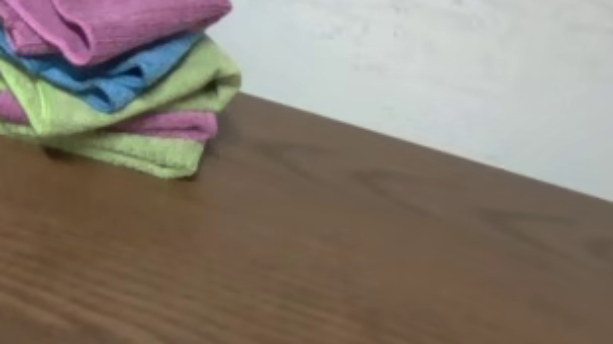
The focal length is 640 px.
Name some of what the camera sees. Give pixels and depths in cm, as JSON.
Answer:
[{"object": "yellow-green cloth", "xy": [121, 147], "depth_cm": 44.2}, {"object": "blue cloth", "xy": [103, 74], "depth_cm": 41.4}]

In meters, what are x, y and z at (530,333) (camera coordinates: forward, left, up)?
(0.423, -0.144, -0.105)

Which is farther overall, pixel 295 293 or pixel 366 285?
pixel 366 285

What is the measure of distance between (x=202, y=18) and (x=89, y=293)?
0.720 feet

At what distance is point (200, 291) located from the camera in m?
0.365

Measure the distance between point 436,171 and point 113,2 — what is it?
0.318m

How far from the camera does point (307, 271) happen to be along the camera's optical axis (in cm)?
40.9

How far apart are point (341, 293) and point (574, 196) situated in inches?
13.14

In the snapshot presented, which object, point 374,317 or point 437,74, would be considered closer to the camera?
point 374,317

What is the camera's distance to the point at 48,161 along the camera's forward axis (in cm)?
43.0

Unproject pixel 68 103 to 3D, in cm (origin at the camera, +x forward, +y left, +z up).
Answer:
(40.9, 15.5, 4.4)

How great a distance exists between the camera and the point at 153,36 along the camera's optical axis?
1.388ft

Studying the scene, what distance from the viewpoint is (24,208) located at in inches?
15.00

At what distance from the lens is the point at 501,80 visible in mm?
641

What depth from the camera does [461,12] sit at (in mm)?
619

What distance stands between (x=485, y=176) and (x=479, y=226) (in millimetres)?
99

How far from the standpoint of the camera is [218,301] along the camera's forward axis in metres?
0.361

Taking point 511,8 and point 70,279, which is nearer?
point 70,279
